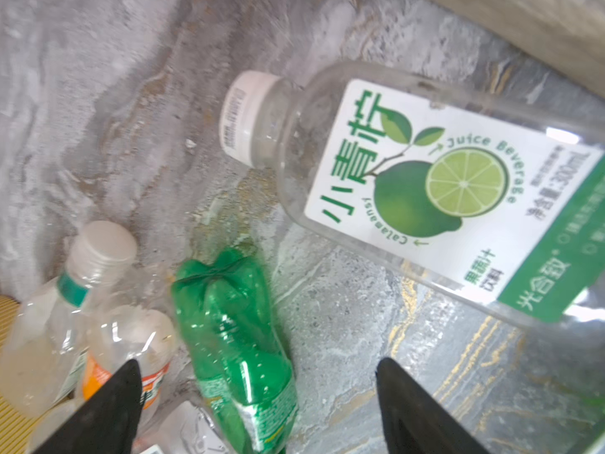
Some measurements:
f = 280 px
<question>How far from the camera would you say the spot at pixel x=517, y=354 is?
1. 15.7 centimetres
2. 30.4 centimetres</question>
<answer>1</answer>
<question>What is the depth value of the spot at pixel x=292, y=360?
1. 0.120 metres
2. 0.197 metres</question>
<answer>2</answer>
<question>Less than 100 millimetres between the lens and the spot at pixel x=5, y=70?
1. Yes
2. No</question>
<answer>2</answer>
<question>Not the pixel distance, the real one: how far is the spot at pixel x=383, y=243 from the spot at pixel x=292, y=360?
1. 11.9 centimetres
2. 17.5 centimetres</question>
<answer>1</answer>
